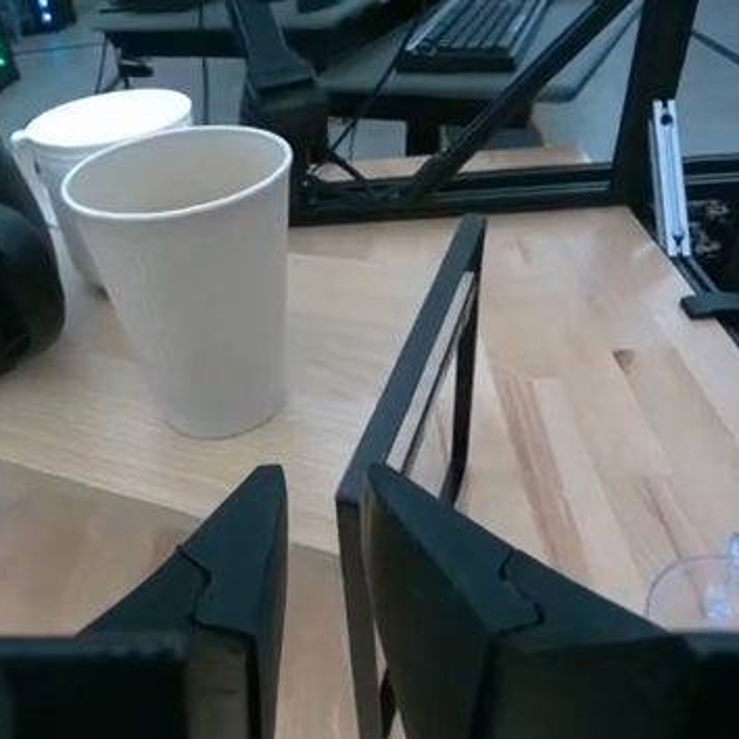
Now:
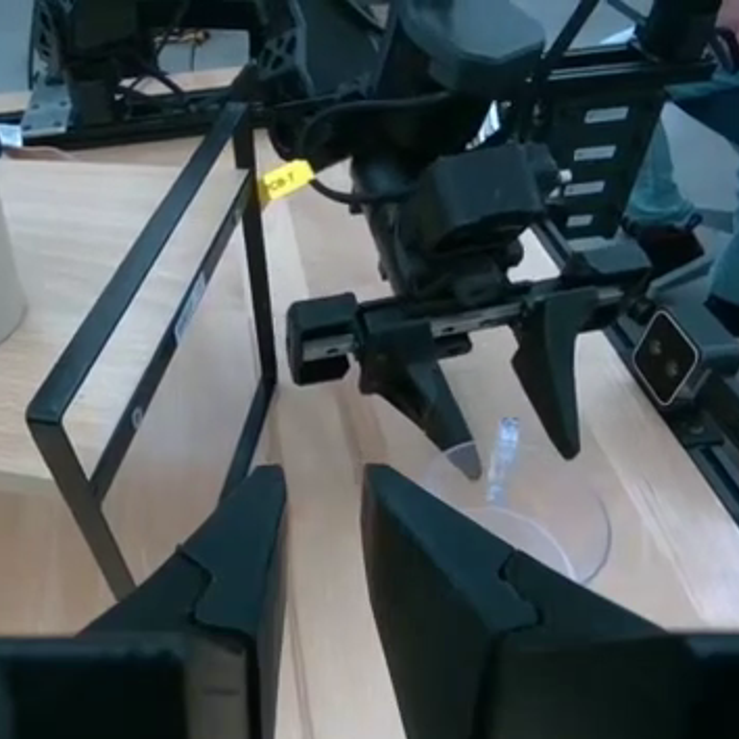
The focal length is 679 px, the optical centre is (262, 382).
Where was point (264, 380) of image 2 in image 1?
[453, 466]
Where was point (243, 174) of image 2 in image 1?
[469, 277]
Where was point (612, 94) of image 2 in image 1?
out of view
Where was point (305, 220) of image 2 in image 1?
[490, 313]
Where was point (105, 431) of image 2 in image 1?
hidden
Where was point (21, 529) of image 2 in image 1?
hidden
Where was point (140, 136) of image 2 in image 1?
[322, 220]
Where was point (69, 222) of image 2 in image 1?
[310, 311]
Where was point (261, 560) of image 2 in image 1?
on the gripper
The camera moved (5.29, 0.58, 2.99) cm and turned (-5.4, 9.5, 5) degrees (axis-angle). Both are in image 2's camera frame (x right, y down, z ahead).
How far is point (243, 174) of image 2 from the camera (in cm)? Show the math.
Match in image 1: (469, 277)
Lens distortion: small
With the camera's turn undone = (469, 277) rotated by (5.4, -9.5, -5) degrees = (341, 202)
Disparity in x = 341 − 243 = 98 px
Pixels from centre = 341 − 262 = 79 px
Depth = (focal length × move right − pixels from centre × move ahead) / disparity = (679 × 5.29 − 79 × 2.99) / 98 = (3591.91 − 236.21) / 98 = 3355.7 / 98 = 34.2 cm
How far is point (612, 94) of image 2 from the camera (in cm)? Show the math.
Match in image 1: out of view, so can't triangulate
Estimated depth ≈ 74.1 cm
